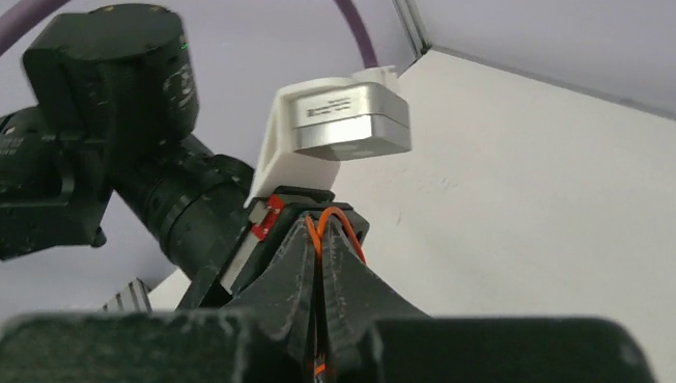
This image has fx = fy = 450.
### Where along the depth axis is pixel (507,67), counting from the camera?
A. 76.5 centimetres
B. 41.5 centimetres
A

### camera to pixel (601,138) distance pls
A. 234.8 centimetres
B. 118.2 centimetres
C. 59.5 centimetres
C

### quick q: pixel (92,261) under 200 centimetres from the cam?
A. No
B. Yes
B

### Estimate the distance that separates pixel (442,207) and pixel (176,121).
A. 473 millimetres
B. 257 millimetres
A

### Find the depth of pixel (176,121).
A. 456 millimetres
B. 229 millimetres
B

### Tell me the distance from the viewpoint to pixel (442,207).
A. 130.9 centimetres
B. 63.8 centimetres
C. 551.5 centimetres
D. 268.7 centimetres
B

